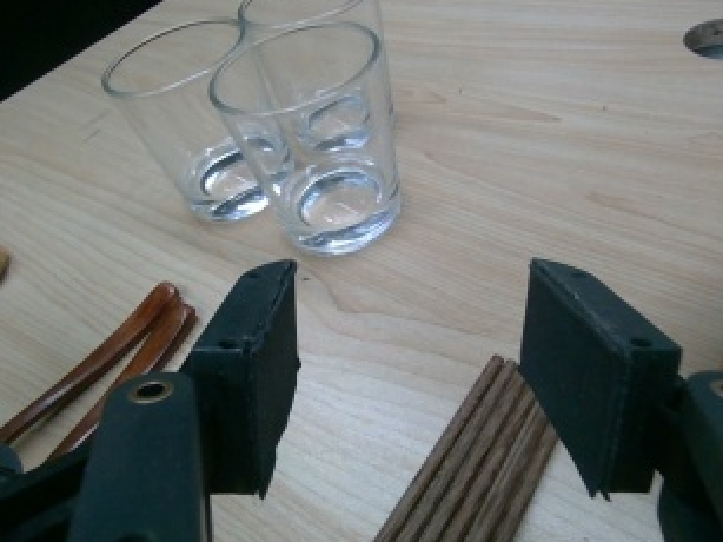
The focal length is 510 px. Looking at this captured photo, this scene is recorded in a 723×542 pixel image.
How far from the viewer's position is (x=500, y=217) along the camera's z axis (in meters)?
0.242

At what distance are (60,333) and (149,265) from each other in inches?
2.15

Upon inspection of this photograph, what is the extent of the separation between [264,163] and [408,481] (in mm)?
135

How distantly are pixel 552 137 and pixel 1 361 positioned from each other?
12.03 inches

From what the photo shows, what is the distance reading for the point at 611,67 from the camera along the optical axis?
301 mm

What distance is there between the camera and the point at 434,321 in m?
0.213

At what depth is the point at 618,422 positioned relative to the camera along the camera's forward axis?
7.3cm

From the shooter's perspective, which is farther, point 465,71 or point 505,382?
point 465,71

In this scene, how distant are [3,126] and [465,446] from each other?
1.565 ft

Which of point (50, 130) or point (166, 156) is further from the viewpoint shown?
point (50, 130)

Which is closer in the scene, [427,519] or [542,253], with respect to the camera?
[427,519]

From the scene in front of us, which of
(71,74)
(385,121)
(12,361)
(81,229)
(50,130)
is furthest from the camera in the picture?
(71,74)

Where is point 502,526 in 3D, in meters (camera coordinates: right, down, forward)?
(0.043, 0.078, 0.156)

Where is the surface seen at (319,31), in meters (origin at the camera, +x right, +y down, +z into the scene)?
(-0.019, -0.110, 0.233)

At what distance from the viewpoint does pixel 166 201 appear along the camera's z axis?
31.5 cm

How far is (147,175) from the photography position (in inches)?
13.31

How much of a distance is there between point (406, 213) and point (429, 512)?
5.67 inches

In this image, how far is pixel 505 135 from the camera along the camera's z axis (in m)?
0.282

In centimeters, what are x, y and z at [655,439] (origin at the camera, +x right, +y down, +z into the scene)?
(4.2, 2.4, 7.2)

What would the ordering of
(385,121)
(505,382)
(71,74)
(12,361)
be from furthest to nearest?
1. (71,74)
2. (12,361)
3. (385,121)
4. (505,382)

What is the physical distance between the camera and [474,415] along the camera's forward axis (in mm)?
180

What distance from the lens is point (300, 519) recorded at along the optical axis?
0.174 metres

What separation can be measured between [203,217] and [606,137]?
222 mm
